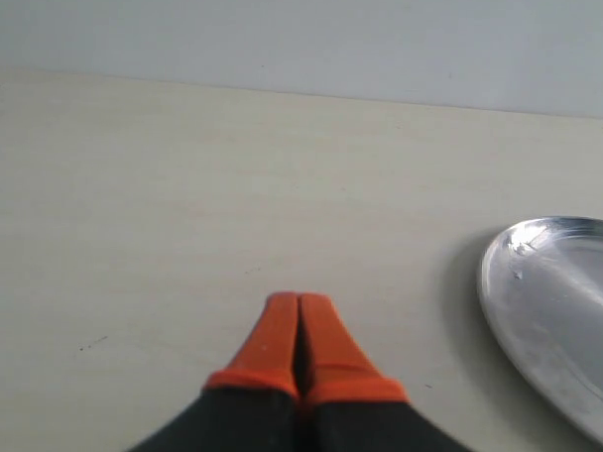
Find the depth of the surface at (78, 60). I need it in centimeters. 62.1 cm
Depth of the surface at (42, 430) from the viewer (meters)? 0.268 m
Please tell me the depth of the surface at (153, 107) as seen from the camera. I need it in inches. 23.0 in
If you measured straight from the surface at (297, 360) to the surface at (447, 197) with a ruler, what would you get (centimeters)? 41.8 cm
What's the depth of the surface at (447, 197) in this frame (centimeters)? 48.7 cm
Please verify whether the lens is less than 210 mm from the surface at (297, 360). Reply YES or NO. YES
